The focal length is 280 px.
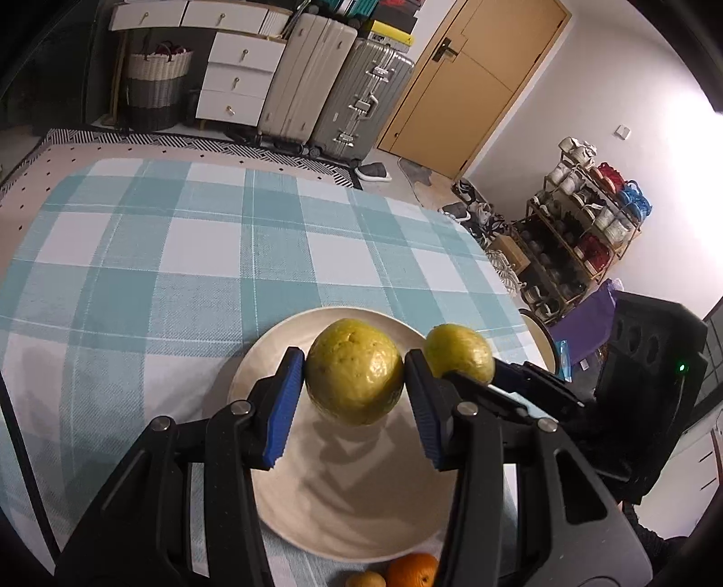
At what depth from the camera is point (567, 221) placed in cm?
162.8

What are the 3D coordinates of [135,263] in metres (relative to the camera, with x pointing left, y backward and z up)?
(0.239, -0.233, 0.022)

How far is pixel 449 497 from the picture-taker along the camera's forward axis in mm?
203

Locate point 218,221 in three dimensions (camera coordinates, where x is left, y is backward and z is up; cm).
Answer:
(17.7, -32.3, 8.0)

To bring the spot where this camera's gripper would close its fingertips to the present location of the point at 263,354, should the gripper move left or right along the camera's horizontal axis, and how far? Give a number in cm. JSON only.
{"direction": "left", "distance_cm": 7.8}

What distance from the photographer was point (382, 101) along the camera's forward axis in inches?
59.64

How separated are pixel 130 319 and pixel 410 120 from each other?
2.618m

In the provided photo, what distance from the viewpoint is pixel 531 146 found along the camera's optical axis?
2.106 m

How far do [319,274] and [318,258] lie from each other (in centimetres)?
2.7

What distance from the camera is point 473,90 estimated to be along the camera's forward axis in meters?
1.993

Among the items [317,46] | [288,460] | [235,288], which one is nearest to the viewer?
[288,460]

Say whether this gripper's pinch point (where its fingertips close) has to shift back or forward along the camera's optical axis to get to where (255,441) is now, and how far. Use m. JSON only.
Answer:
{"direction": "back", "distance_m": 0.066}

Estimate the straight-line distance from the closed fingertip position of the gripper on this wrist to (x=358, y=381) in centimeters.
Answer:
2.5

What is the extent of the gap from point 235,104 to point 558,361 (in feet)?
7.199

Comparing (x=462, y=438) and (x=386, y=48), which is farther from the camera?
(x=386, y=48)

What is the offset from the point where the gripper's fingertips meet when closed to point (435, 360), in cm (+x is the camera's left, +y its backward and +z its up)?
(-6.0, -6.5, -2.3)

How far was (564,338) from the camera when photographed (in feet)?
5.105

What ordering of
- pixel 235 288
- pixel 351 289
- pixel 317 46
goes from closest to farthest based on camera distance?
1. pixel 235 288
2. pixel 351 289
3. pixel 317 46

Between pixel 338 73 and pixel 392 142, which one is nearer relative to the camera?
pixel 338 73

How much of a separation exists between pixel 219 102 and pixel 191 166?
1.449 meters

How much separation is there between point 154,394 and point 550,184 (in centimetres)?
262.6

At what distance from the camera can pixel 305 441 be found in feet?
0.686

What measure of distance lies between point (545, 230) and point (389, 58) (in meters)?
1.738

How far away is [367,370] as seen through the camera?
10.8 cm

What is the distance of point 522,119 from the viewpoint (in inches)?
84.63

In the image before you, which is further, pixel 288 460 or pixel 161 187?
pixel 161 187

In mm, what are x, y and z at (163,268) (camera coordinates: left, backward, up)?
(207, -248, 16)
